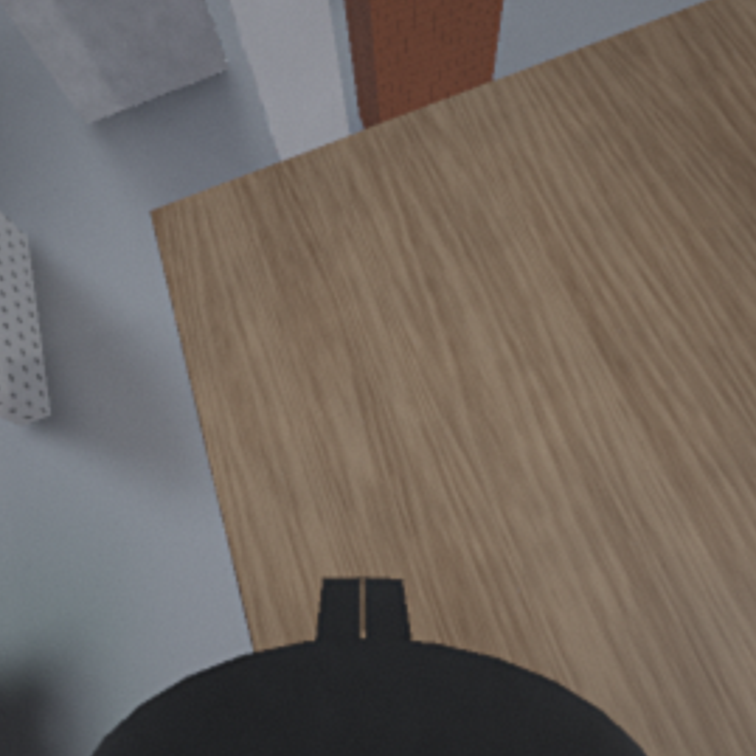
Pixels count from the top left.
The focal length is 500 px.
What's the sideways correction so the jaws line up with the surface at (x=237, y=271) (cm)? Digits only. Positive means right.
-8.2
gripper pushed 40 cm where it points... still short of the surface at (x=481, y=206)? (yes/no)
No
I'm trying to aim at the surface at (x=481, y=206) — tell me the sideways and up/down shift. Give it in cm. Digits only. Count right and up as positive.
(7.8, 12.4)
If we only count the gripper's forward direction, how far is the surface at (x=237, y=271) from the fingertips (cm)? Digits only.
24.2
